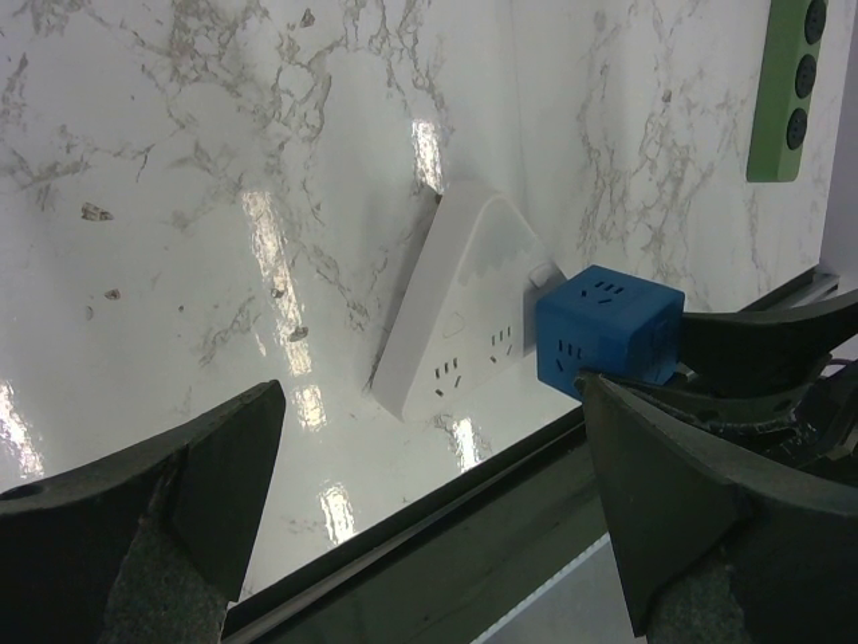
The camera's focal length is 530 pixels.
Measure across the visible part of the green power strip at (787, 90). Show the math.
Physical span ≈ 4.8 cm
Edge pixels: (760, 87), (811, 94)
Apparent span = √((811 − 760)² + (94 − 87)²) = 51 px
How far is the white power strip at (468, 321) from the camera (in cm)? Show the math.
Physical span ≈ 12.4 cm
Edge pixels: (432, 415), (514, 207)
Apparent span = √((514 − 432)² + (415 − 207)²) = 224 px
Depth = focal length × physical span / apparent span = 530 × 12.4 / 224 = 29.3 cm
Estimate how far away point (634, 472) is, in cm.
10.9
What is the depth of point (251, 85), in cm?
23.2
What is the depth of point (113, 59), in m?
0.20
